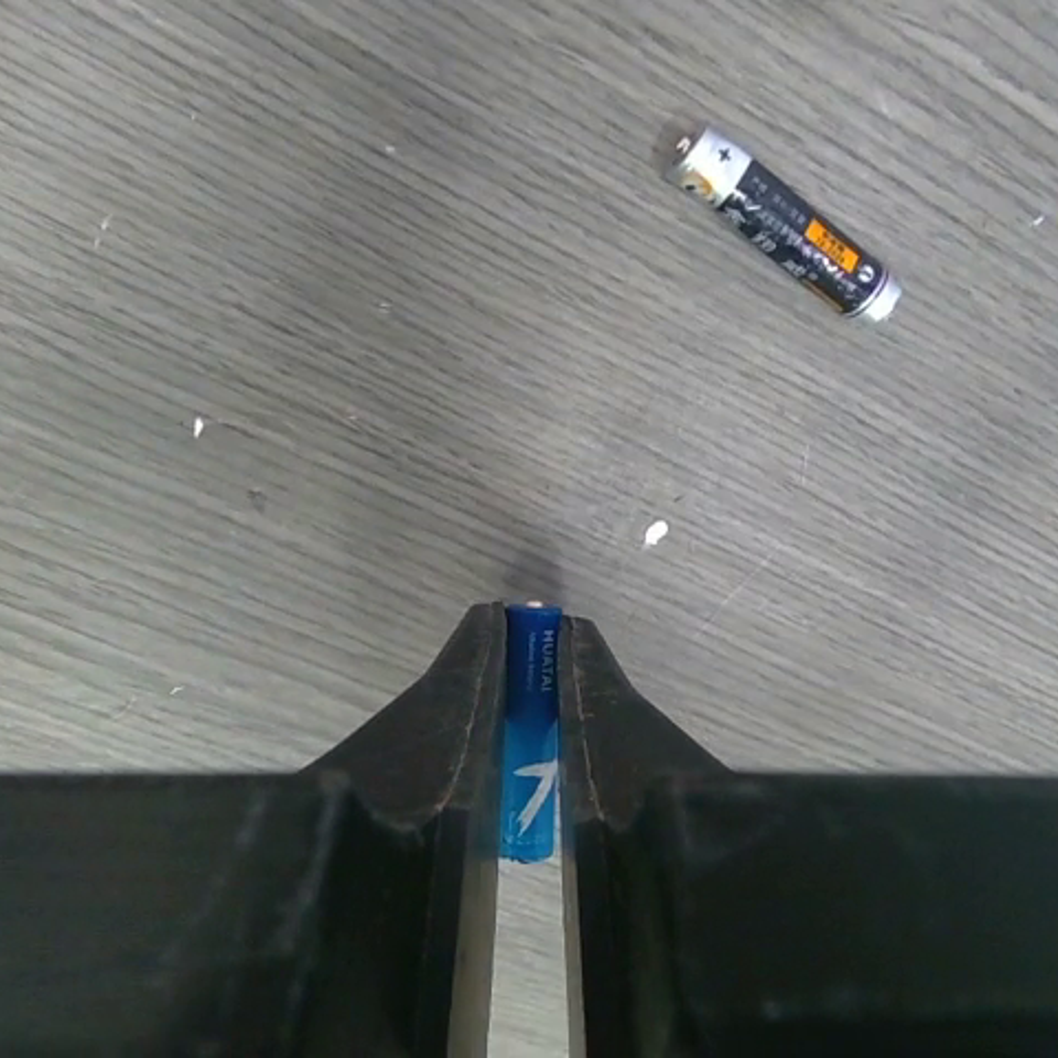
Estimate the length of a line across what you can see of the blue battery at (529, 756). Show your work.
True span ≈ 4.4 cm
Edge pixels: (527, 860), (533, 605)
Span in the image = √((533 - 527)² + (860 - 605)²) = 255 px
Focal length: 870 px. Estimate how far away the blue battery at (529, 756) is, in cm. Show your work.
Distance from the camera = focal length · true span / span in the image = 870 · 4.4 / 255 = 15.0 cm
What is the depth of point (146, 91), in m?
0.123
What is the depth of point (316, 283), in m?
0.135
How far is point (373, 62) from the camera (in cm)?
12.5
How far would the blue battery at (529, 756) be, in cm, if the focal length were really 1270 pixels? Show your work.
Distance from the camera = focal length · true span / span in the image = 1270 · 4.4 / 255 = 21.9 cm
